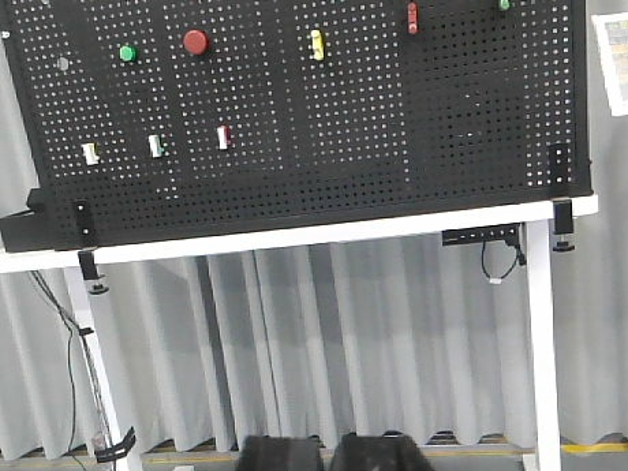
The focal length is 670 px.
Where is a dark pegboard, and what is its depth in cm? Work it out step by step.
Pixel: (453, 115)
Edges: (26, 124), (584, 105)
Span in the image = sqrt((584 - 26)**2 + (124 - 105)**2) = 558 px
Real span ~ 97.2 cm
Depth = focal length * real span / span in the image = 670 * 97.2 / 558 = 116.7 cm
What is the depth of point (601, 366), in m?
1.892
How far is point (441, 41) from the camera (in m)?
1.108
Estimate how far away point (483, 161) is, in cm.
115.8
